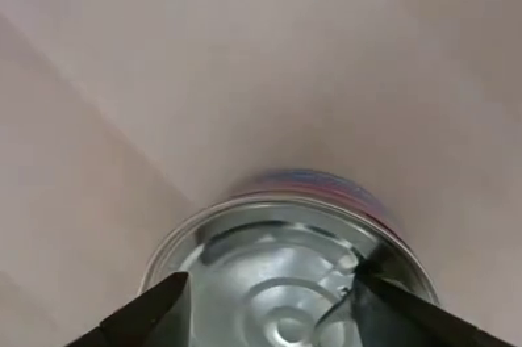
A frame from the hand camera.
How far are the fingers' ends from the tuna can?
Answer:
approx 1.1 cm
